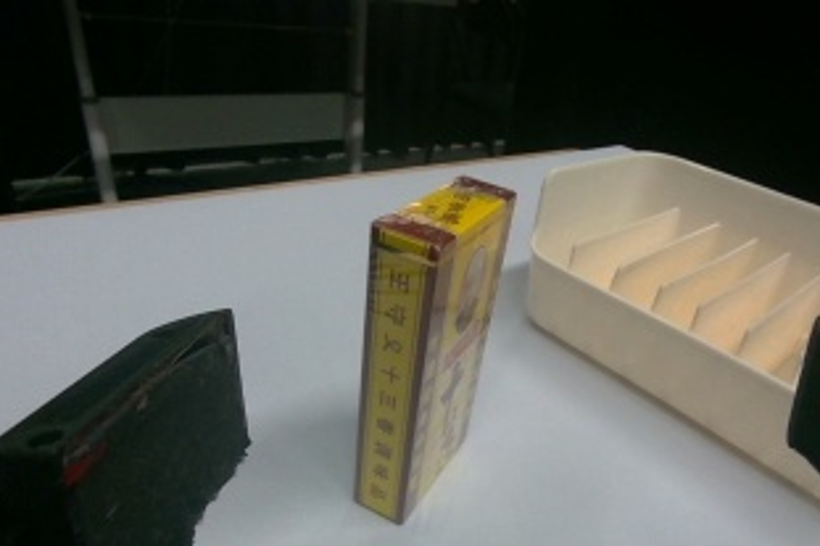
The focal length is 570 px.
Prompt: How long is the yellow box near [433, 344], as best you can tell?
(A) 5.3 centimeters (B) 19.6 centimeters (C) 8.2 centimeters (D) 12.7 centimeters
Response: (D) 12.7 centimeters

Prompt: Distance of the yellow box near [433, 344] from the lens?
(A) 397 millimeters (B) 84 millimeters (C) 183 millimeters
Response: (C) 183 millimeters

